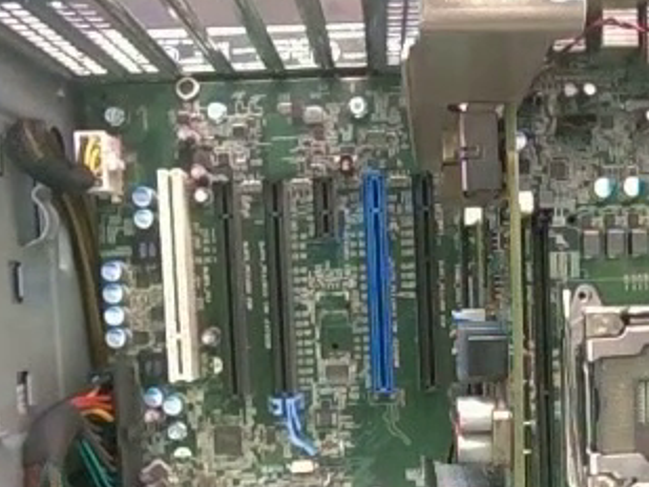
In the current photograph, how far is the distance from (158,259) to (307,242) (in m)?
0.062

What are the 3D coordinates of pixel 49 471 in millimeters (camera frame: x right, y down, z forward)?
(-93, 78, 286)

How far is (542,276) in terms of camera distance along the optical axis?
0.342m

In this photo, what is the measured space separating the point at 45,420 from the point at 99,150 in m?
0.106

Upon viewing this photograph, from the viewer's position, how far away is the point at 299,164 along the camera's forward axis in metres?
0.356

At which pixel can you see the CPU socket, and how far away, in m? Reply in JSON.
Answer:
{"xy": [645, 391], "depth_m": 0.335}

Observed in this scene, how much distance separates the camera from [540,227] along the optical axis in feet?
1.122

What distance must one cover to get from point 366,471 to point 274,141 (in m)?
0.144

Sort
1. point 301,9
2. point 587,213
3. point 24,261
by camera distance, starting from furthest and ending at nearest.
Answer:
point 587,213 → point 24,261 → point 301,9

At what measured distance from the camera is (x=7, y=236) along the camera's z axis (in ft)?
0.978

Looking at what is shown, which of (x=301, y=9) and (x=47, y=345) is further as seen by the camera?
(x=47, y=345)

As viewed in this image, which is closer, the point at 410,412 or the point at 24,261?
the point at 24,261

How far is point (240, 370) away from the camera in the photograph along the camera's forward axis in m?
0.349

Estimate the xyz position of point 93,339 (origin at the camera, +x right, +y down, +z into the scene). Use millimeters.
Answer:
(-94, 40, 352)

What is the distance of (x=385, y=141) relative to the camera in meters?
0.354

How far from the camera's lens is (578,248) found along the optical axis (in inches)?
13.51

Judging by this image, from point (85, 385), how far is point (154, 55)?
130 millimetres

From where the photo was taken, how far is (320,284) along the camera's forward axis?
0.352m
